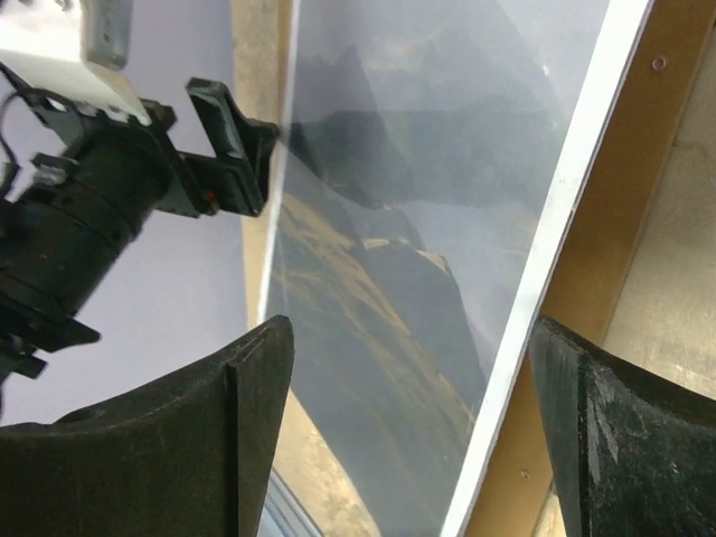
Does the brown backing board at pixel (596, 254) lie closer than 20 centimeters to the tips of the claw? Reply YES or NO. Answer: YES.
